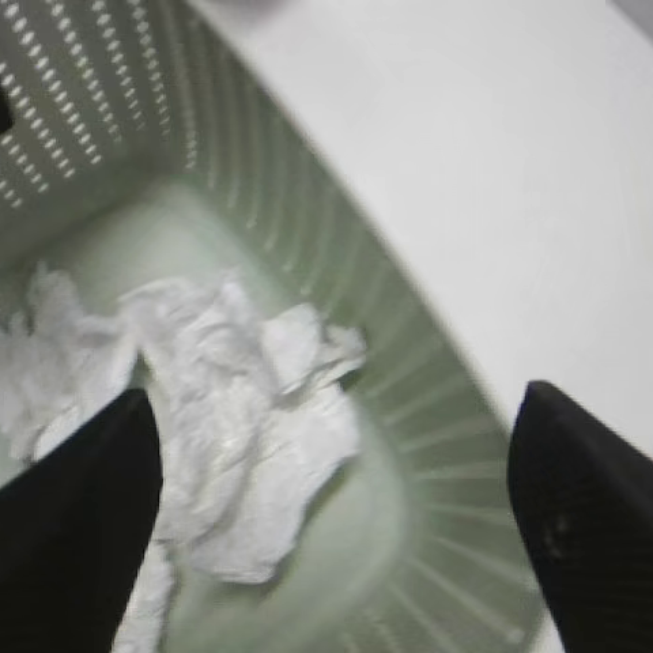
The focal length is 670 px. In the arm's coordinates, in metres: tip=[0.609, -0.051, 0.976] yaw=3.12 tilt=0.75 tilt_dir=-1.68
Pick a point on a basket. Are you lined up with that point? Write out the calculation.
Basket: at (148, 163)
Where the gripper would land, going straight down: (299, 490)
Offset right in the picture ≈ -0.078 m
Offset up in the picture ≈ 0.161 m
Picture right, in the arm's axes = (cos(yaw), sin(yaw)) = (cos(3.12), sin(3.12)) = (-1.000, 0.022)
Picture up, in the arm's axes = (-sin(yaw), cos(yaw)) = (-0.022, -1.000)
Move = offset right × picture right + offset up × picture up = -0.078 × (-1.000, 0.022) + 0.161 × (-0.022, -1.000) = (0.074, -0.163) m
Target = tip + move = (0.609, -0.051) + (0.074, -0.163) = (0.683, -0.214) m
Length of the move = √(0.074² + (-0.163)²) = 0.179 m
Lined up (within 0.02 m)? 0.179 ≥ 0.02, so no
